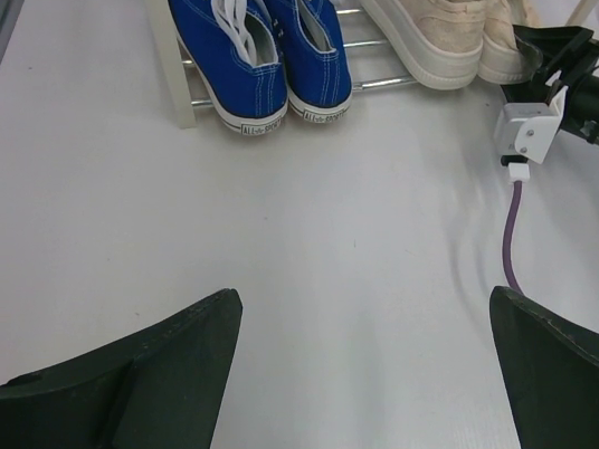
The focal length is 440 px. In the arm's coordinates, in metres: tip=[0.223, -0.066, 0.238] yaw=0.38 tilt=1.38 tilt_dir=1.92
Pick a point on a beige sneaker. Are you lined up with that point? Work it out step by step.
Beige sneaker: at (430, 16)
Going straight down, the gripper lands at: (321, 404)
Gap right in the picture ≈ 0.083 m
Gap up in the picture ≈ 0.351 m
Picture right, in the arm's axes = (cos(yaw), sin(yaw)) = (cos(0.38), sin(0.38)) = (0.929, 0.371)
Picture up, in the arm's axes = (-sin(yaw), cos(yaw)) = (-0.371, 0.929)
Move = gap right * picture right + gap up * picture up = 0.083 * (0.929, 0.371) + 0.351 * (-0.371, 0.929) = (-0.053, 0.357) m
New position = tip + move = (0.223, -0.066) + (-0.053, 0.357) = (0.170, 0.291) m
Distance to move = sqrt((-0.053)^2 + 0.357^2) = 0.361 m
Lined up (within 0.02 m)? 0.361 >= 0.02, so no
